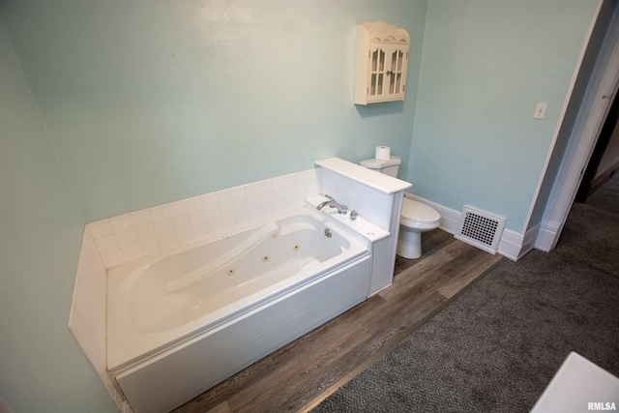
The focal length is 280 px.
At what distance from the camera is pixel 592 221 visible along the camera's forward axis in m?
2.77

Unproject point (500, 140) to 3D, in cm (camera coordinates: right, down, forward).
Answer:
(149, -51, 215)

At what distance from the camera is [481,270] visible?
2.18m

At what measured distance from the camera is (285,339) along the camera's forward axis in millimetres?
1608

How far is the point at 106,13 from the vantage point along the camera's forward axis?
128 cm

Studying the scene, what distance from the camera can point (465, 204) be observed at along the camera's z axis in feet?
8.23

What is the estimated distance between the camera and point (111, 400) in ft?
3.47

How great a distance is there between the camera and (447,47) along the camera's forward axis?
226cm

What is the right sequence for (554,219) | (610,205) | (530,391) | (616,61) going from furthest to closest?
1. (610,205)
2. (554,219)
3. (616,61)
4. (530,391)

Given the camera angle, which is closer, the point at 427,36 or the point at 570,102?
the point at 570,102

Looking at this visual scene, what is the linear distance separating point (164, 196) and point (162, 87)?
2.05ft

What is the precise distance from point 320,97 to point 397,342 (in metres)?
1.72

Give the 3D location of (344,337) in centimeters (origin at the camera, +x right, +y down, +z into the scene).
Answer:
(21, 79, 167)

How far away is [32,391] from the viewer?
64 centimetres

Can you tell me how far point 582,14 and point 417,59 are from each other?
41.5 inches

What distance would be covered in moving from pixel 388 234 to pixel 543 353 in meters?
1.04

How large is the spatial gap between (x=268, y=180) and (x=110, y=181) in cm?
95

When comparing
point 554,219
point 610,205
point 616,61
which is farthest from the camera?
point 610,205

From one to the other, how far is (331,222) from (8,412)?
1.70 meters

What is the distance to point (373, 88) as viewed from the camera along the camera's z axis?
214 centimetres

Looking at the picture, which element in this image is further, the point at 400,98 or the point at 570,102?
the point at 400,98

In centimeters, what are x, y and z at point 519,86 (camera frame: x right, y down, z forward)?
(149, -85, 196)
